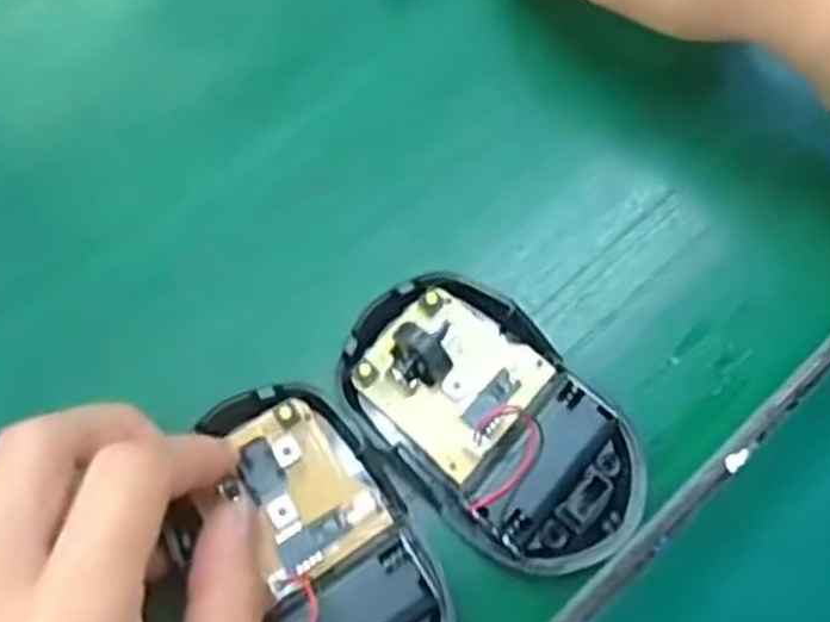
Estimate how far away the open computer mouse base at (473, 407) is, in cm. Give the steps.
Endpoints: (373, 302), (613, 555)
True size ≈ 10.4 cm
Apparent size = √((613 - 373)² + (555 - 302)²) = 349 px
Focal length ≈ 870 px
Depth = focal length × true size / apparent size = 870 × 10.4 / 349 = 25.9 cm
